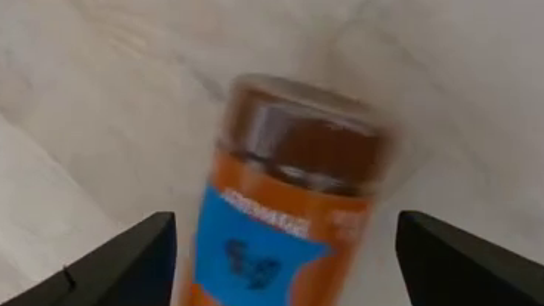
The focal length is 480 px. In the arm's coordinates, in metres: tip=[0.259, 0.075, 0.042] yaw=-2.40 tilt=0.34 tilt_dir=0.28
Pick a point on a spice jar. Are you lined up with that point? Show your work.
Spice jar: at (278, 247)
Going straight down, the gripper lands at: (285, 228)
Offset right in the picture ≈ -0.001 m
Offset up in the picture ≈ -0.004 m
Picture right, in the arm's axes = (cos(yaw), sin(yaw)) = (cos(-2.40), sin(-2.40)) = (-0.737, -0.675)
Picture up, in the arm's axes = (-sin(yaw), cos(yaw)) = (0.675, -0.737)
Move = offset right * picture right + offset up * picture up = -0.001 * (-0.737, -0.675) + (-0.004) * (0.675, -0.737) = (-0.002, 0.004) m
New position = tip + move = (0.259, 0.075) + (-0.002, 0.004) = (0.257, 0.079) m
Distance to move = sqrt((-0.002)^2 + 0.004^2) = 0.004 m
Lined up (within 0.02 m)? 0.004 < 0.02, so yes
